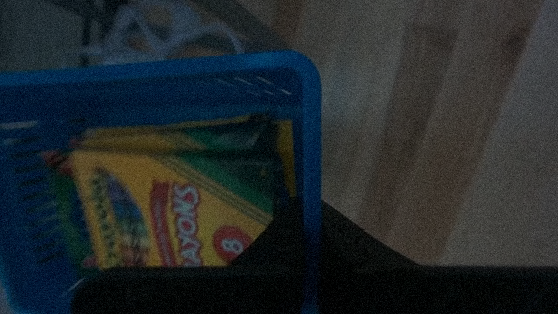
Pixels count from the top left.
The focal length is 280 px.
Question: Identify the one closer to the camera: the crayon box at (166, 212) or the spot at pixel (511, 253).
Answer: The crayon box at (166, 212)

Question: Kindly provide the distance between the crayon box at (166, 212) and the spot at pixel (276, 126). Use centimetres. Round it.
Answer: Around 6 cm

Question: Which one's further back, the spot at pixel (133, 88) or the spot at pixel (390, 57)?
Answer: The spot at pixel (390, 57)

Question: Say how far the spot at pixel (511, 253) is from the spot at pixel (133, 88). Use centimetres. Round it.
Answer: Around 28 cm

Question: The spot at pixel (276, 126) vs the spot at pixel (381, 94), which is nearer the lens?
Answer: The spot at pixel (276, 126)

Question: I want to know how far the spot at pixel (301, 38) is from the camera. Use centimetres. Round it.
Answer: Around 26 cm

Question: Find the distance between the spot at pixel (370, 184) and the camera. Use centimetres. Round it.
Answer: Around 25 cm

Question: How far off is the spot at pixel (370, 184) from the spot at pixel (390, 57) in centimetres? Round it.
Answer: Around 11 cm

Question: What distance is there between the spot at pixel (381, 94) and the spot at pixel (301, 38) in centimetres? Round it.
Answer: Around 9 cm

